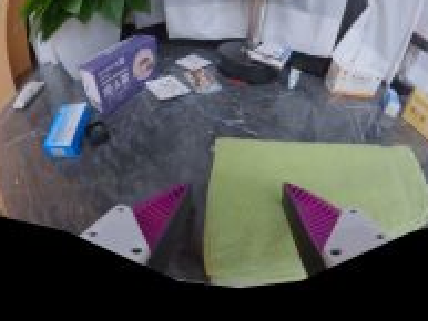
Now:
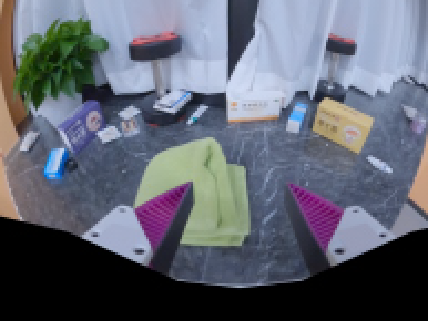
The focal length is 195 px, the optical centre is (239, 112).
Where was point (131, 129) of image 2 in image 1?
[205, 83]
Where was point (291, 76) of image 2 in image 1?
[391, 57]
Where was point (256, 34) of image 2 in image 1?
[370, 5]
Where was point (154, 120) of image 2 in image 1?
[241, 75]
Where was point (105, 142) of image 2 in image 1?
[162, 98]
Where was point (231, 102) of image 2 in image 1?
[343, 70]
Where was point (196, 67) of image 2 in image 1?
[300, 21]
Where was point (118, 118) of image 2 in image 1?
[178, 67]
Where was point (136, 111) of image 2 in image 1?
[204, 62]
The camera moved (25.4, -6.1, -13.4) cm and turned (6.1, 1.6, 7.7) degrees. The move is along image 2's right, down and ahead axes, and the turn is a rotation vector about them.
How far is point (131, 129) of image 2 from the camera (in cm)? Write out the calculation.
Match in image 1: (205, 83)
Lens distortion: too large to triangulate
Estimated depth ~ 55.0 cm
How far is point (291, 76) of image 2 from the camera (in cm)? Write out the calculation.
Match in image 1: (391, 57)
Lens distortion: too large to triangulate
Estimated depth ~ 59.6 cm
